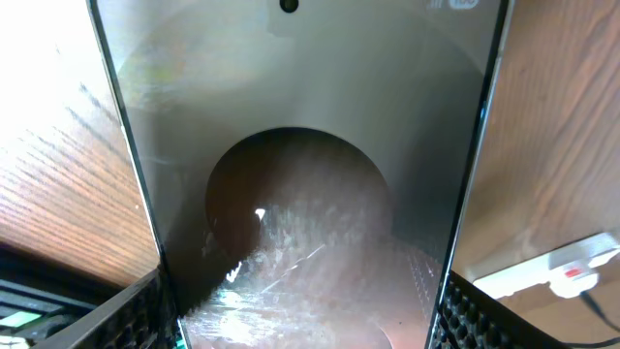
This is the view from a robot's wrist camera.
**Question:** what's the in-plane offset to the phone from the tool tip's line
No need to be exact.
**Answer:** Left 0.00 m, up 0.06 m.

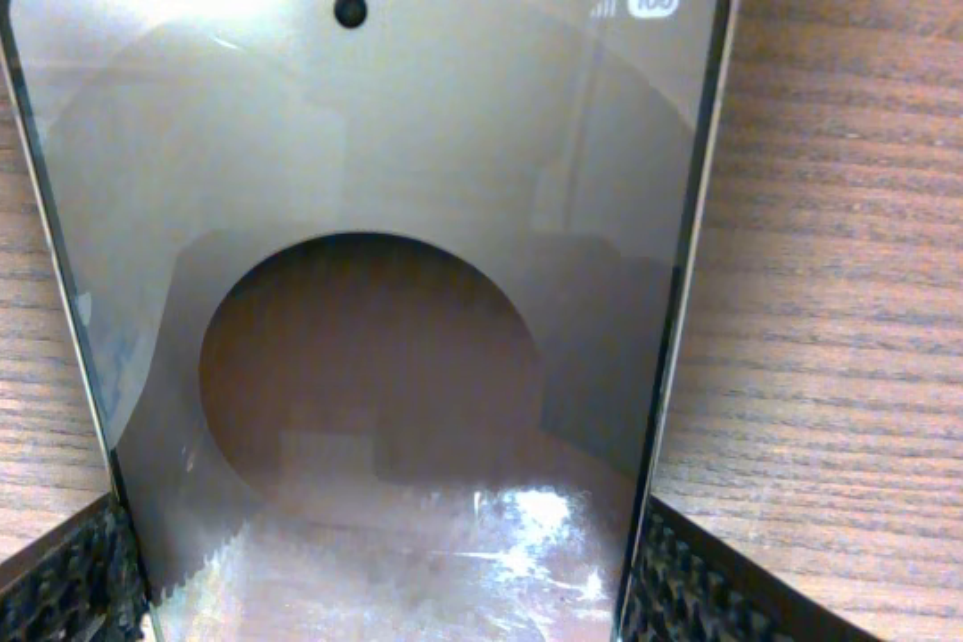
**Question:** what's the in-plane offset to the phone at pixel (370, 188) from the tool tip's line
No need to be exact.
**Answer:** Left 0.00 m, up 0.06 m.

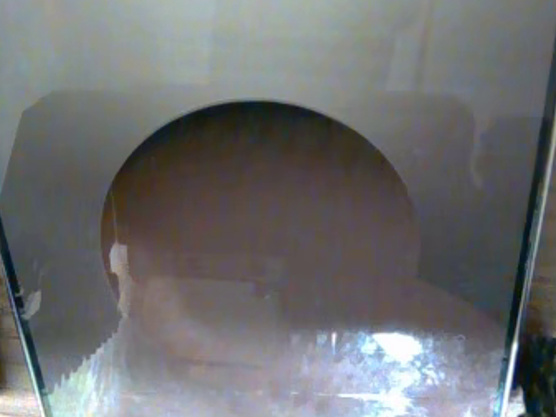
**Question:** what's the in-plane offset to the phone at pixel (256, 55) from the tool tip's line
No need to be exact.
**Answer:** Left 0.00 m, up 0.06 m.

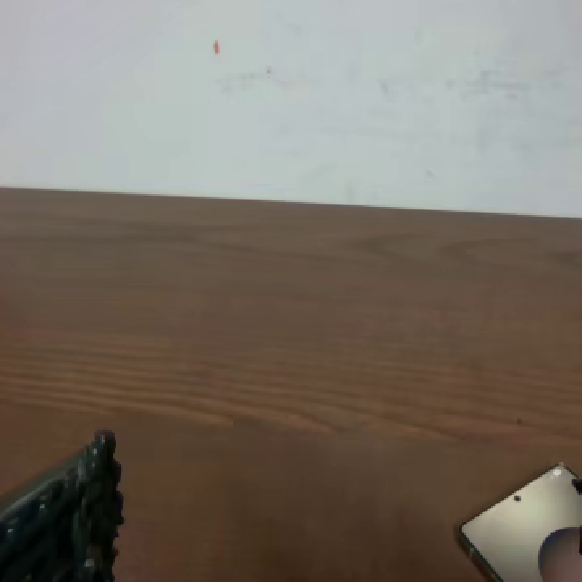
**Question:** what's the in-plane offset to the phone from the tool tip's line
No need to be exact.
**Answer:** Right 0.08 m, down 0.15 m.

